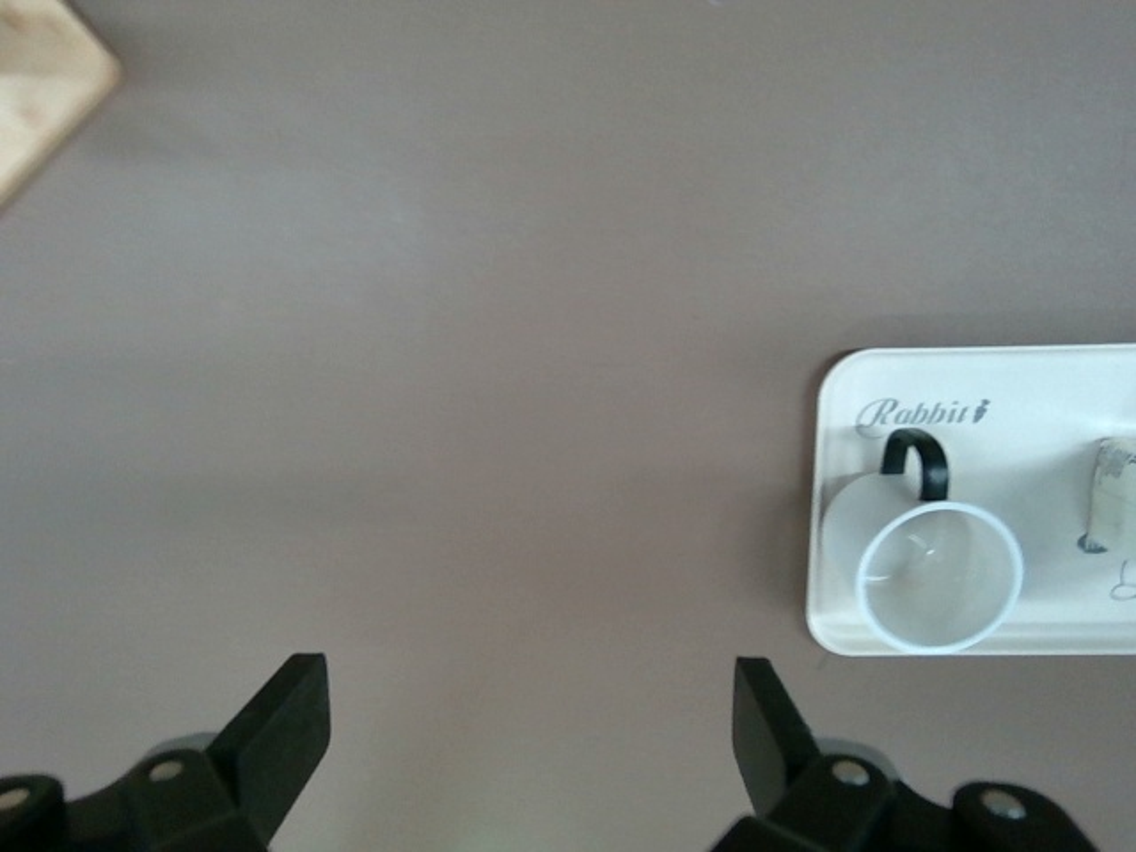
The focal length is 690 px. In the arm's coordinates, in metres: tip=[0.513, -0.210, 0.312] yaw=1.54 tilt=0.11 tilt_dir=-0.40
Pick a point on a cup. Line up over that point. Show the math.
Cup: pixel (932, 563)
Where the gripper would land: (577, 434)
Error right in the picture ≈ 0.249 m
Error up in the picture ≈ -0.094 m
Picture right, in the arm's axes = (cos(yaw), sin(yaw)) = (cos(1.54), sin(1.54)) = (0.031, 1.000)
Picture up, in the arm's axes = (-sin(yaw), cos(yaw)) = (-1.000, 0.031)
Move = error right × picture right + error up × picture up = 0.249 × (0.031, 1.000) + (-0.094) × (-1.000, 0.031) = (0.102, 0.246) m
New position = tip + move = (0.513, -0.210) + (0.102, 0.246) = (0.615, 0.036) m
Distance to move = √(0.102² + 0.246²) = 0.266 m
Lined up before the move (within 0.02 m)? 0.266 ≥ 0.02, so no
